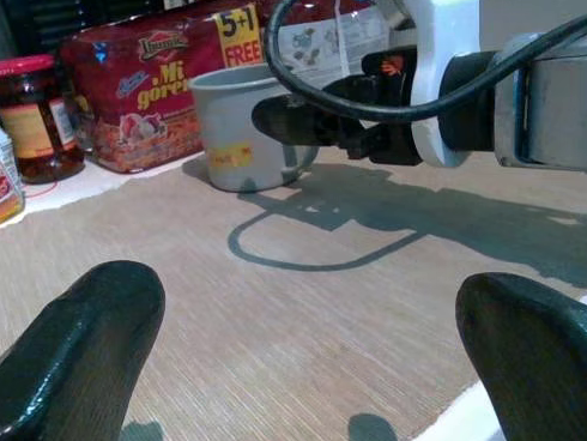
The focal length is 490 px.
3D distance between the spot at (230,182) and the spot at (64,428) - 0.316 m
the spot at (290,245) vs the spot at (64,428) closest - the spot at (64,428)
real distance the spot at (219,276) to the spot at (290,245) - 0.048 m
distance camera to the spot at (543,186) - 0.324 m
